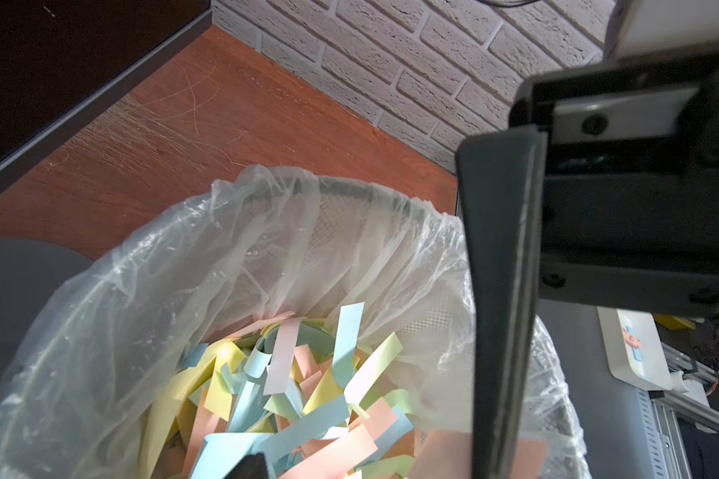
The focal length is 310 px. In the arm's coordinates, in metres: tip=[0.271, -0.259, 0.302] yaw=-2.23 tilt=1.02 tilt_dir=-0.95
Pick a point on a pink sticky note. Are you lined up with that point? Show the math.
Pink sticky note: pixel (325, 467)
Where the gripper would land if it went straight down: (301, 457)
Offset right in the picture ≈ 0.014 m
Offset up in the picture ≈ -0.004 m
Picture right, in the arm's axes = (cos(yaw), sin(yaw)) = (cos(-2.23), sin(-2.23)) = (-0.612, -0.790)
Picture up, in the arm's axes = (-sin(yaw), cos(yaw)) = (0.790, -0.612)
Move = offset right · picture right + offset up · picture up = 0.014 · (-0.612, -0.790) + (-0.004) · (0.790, -0.612) = (-0.012, -0.009) m
Target = tip + move = (0.271, -0.259) + (-0.012, -0.009) = (0.259, -0.268) m
Length of the move = √((-0.012)² + (-0.009)²) = 0.015 m
Lined up (within 0.02 m)? 0.015 < 0.02, so yes
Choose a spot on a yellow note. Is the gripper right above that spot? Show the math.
Yellow note: pixel (325, 389)
Where the gripper would land if it went straight down: (301, 457)
Offset right in the picture ≈ 0.018 m
Offset up in the picture ≈ 0.043 m
Picture right, in the arm's axes = (cos(yaw), sin(yaw)) = (cos(-2.23), sin(-2.23)) = (-0.612, -0.790)
Picture up, in the arm's axes = (-sin(yaw), cos(yaw)) = (0.790, -0.612)
Move = offset right · picture right + offset up · picture up = 0.018 · (-0.612, -0.790) + 0.043 · (0.790, -0.612) = (0.023, -0.041) m
Target = tip + move = (0.271, -0.259) + (0.023, -0.041) = (0.294, -0.300) m
Length of the move = √(0.023² + (-0.041)²) = 0.047 m
Lined up (within 0.02 m)? 0.047 ≥ 0.02, so no
